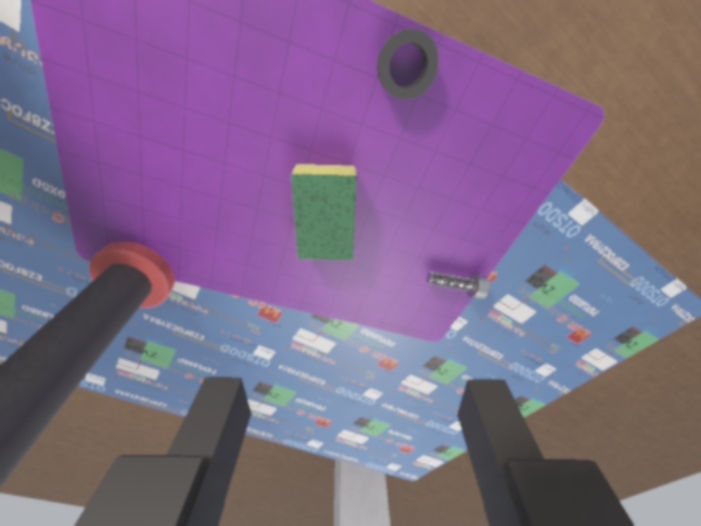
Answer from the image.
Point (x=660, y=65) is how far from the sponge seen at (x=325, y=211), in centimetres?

144

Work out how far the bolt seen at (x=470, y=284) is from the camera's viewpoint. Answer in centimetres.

38

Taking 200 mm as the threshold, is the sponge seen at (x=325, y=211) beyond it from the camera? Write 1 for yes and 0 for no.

1

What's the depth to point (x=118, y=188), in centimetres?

33

